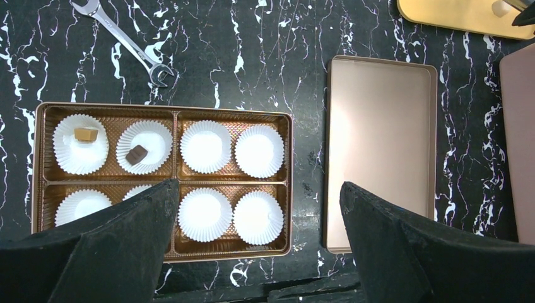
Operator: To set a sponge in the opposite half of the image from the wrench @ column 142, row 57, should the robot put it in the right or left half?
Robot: Right
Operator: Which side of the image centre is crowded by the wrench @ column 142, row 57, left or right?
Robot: Left
